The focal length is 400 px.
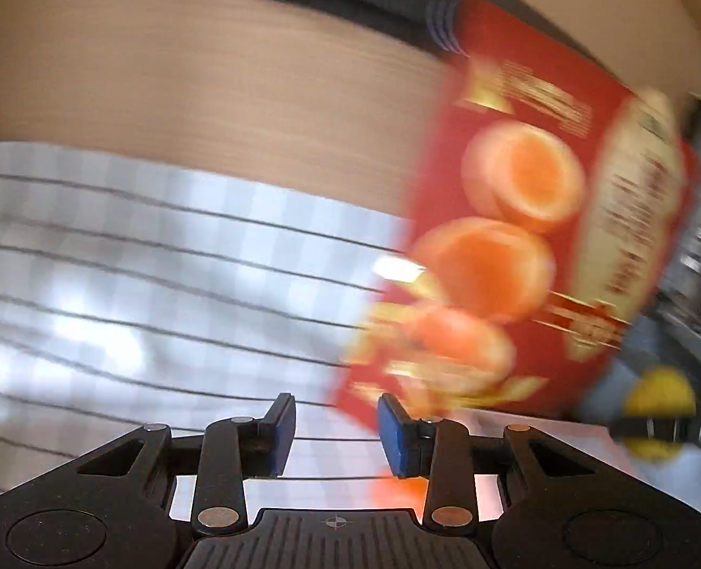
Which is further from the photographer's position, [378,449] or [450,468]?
[378,449]

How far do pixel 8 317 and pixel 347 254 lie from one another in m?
0.277

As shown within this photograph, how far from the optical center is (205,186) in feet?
0.920

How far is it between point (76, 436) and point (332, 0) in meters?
0.353

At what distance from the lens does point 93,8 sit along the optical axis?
0.631 ft

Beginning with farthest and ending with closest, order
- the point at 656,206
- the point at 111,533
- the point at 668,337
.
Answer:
the point at 668,337 > the point at 656,206 > the point at 111,533

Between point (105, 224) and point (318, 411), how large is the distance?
23.5cm

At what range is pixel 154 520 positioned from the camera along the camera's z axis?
52 millimetres

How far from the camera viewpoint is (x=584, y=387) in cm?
31.1

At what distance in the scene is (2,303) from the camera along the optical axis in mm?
207

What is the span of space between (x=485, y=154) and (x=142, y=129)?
9.56 inches

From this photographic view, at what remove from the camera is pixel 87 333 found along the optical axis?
0.225 metres

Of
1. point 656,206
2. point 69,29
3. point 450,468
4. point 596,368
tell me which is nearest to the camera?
point 450,468

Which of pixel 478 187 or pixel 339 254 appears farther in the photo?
pixel 339 254

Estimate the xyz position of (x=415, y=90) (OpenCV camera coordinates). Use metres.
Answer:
(0.053, -0.156, 0.289)

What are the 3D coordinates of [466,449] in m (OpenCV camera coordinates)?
(0.028, 0.038, 0.085)

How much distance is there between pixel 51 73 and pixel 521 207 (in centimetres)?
35.8

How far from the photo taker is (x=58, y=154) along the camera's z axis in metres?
0.235

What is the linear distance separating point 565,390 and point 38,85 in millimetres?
503

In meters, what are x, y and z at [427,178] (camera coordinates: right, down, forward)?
(0.051, -0.070, 0.250)

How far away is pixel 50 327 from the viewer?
0.217 m

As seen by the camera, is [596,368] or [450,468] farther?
[596,368]

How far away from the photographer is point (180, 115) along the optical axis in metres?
0.255
